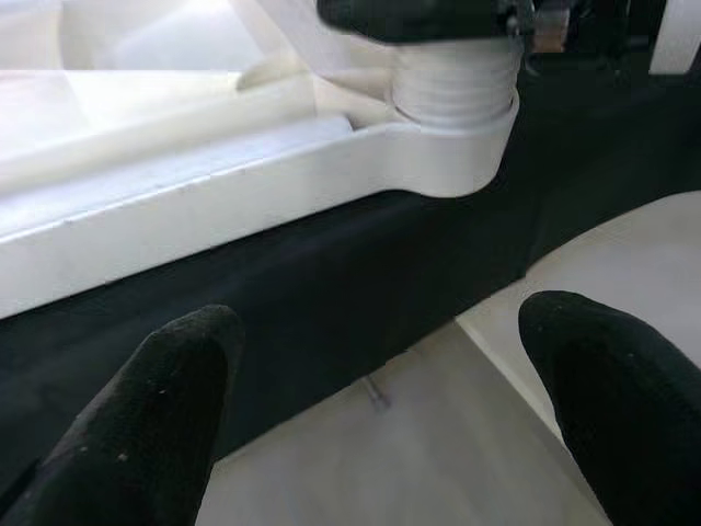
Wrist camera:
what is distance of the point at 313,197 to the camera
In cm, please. 20.9 cm.
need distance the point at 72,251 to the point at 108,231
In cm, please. 1.6 cm.
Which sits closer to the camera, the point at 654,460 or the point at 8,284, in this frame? The point at 654,460.
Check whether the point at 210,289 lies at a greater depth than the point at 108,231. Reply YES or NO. YES.
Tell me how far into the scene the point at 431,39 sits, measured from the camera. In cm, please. 14.9 cm.
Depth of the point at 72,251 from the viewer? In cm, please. 17.1 cm.
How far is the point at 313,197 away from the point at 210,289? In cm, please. 6.3 cm.
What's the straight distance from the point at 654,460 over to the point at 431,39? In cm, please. 13.6 cm.
